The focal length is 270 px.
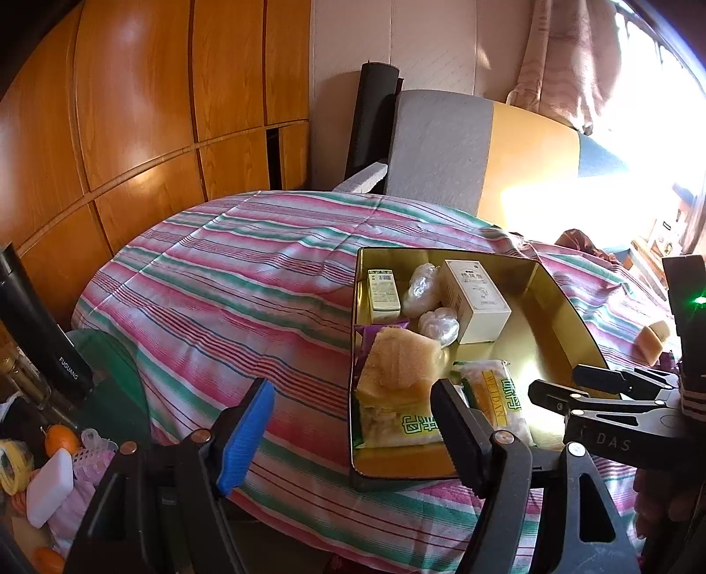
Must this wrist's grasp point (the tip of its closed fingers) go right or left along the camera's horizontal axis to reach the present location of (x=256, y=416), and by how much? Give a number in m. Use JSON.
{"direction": "left", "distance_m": 0.036}

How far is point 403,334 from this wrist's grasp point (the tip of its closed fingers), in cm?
10.0

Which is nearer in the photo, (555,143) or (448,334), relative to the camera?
(448,334)

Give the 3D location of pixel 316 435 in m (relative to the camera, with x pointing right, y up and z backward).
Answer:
(-0.030, -0.107, -0.212)

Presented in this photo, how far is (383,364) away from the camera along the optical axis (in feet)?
0.658

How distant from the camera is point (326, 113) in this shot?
1127mm

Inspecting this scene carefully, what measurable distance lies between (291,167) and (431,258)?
104.9 cm

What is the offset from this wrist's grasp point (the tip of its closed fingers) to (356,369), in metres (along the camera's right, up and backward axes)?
(0.005, -0.013, -0.080)

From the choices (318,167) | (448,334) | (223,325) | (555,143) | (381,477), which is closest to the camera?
(381,477)

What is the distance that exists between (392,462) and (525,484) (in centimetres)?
16.2

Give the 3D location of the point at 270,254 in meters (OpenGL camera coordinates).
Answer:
(-0.131, 0.087, -0.420)

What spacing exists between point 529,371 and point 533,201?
0.881 m

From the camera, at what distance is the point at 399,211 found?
1.735 ft

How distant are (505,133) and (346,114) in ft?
2.552

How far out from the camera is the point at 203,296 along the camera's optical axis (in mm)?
345

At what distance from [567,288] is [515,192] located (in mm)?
639

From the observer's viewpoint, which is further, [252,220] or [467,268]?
[252,220]

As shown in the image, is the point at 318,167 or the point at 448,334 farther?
the point at 318,167

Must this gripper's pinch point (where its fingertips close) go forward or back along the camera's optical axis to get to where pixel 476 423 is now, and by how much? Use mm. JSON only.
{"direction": "back", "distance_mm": 49}

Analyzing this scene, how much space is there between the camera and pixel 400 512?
0.161m

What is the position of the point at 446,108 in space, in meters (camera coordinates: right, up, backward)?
(0.362, 0.760, -0.776)

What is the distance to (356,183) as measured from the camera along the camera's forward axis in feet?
2.475

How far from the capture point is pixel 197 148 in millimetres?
645

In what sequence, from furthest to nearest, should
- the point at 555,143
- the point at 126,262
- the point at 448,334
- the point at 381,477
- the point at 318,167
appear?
the point at 318,167, the point at 555,143, the point at 126,262, the point at 448,334, the point at 381,477

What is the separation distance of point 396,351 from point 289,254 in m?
0.282

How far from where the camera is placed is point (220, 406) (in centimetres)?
22.3

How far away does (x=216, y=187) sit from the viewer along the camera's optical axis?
79.2 centimetres
